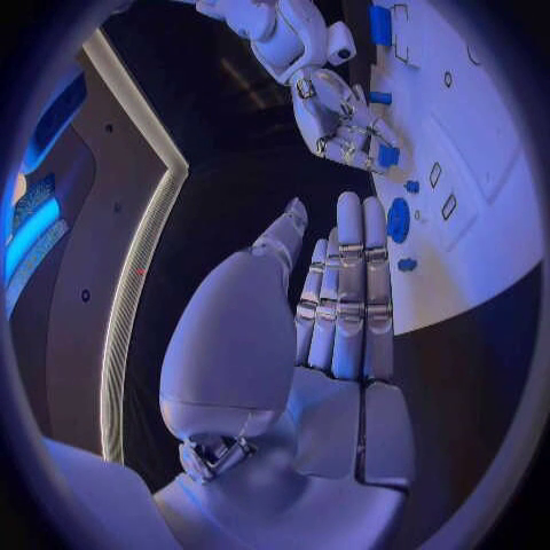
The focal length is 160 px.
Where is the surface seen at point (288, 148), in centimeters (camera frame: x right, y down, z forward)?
(7.2, -69.9, 93.4)

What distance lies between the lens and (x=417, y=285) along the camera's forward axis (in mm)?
161

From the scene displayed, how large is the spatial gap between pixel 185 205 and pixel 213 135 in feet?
1.935

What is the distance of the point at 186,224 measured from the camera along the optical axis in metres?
1.037

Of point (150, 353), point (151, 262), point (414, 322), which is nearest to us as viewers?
point (414, 322)

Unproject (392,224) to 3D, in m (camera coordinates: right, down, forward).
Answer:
(0.191, -0.069, 0.212)

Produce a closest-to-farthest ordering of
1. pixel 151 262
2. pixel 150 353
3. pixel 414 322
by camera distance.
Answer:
pixel 414 322
pixel 150 353
pixel 151 262

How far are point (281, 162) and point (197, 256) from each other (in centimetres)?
71.2

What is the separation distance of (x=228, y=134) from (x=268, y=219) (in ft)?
3.030

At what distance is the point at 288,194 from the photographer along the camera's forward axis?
0.801 metres

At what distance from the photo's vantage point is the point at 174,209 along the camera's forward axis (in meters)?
1.187

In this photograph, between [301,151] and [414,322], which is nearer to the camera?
[414,322]

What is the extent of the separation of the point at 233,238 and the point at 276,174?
41.3 cm

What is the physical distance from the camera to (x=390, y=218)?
217 mm

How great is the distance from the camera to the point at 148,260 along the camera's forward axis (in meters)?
1.029

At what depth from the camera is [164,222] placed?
1174 mm

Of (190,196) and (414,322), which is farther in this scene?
(190,196)

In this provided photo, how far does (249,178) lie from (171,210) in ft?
2.768

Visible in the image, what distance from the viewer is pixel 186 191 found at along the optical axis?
1.209m

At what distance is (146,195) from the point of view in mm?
1042

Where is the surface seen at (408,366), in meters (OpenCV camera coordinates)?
(0.193, 0.107, 0.166)

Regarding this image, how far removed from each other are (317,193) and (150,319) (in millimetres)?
1264

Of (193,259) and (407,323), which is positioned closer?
(407,323)
